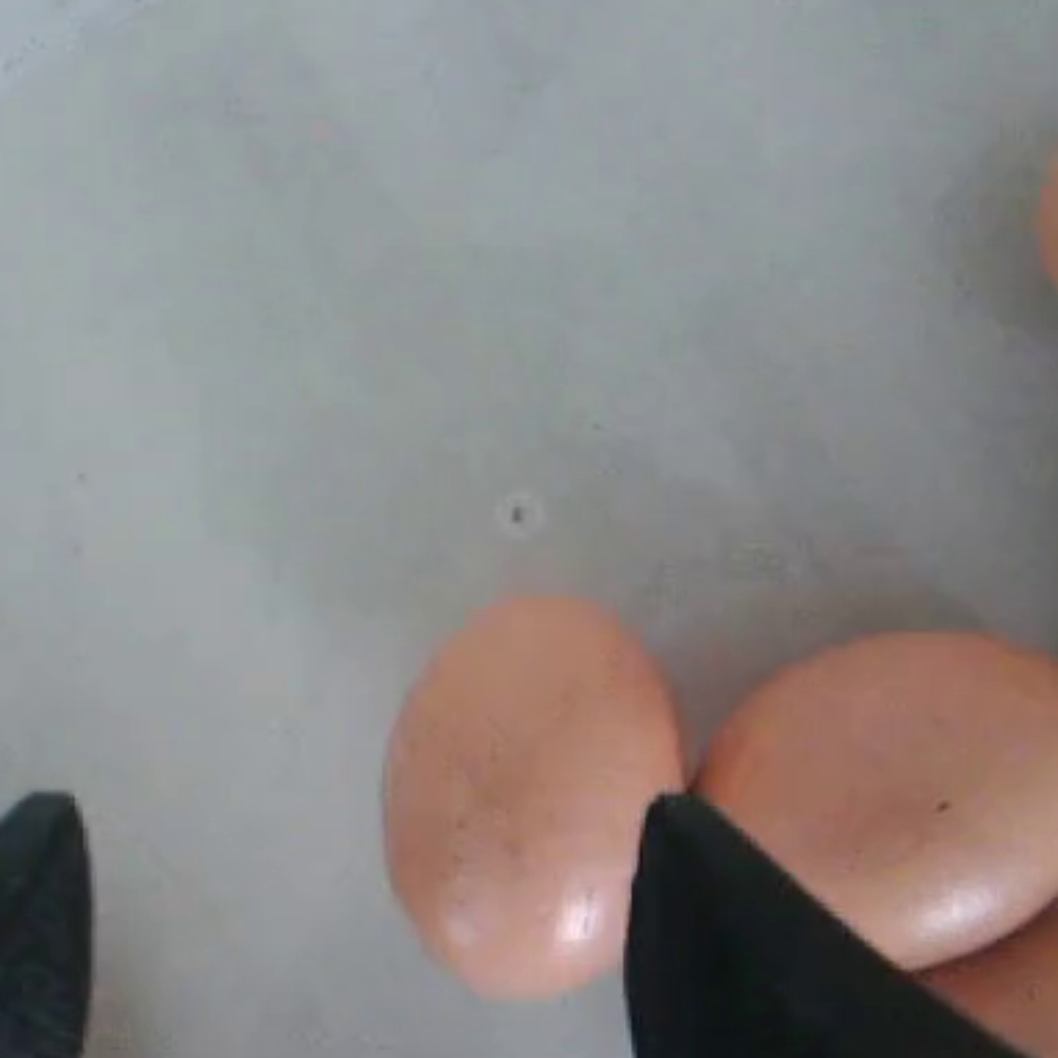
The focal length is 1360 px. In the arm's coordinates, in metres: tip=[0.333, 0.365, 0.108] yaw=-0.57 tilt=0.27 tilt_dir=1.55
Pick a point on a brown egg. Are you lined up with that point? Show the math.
Brown egg: at (533, 749)
Where the gripper would land: (430, 699)
Error right in the picture ≈ 0.014 m
Error up in the picture ≈ -0.003 m
Picture right, in the arm's axes = (cos(yaw), sin(yaw)) = (cos(-0.57), sin(-0.57)) = (0.842, -0.540)
Picture up, in the arm's axes = (-sin(yaw), cos(yaw)) = (0.540, 0.842)
Move = error right * picture right + error up * picture up = 0.014 * (0.842, -0.540) + (-0.003) * (0.540, 0.842) = (0.010, -0.010) m
New position = tip + move = (0.333, 0.365) + (0.010, -0.010) = (0.343, 0.355) m
Length of the move = sqrt(0.010^2 + (-0.010)^2) = 0.014 m
Lined up (within 0.02 m)? 0.014 < 0.02, so yes
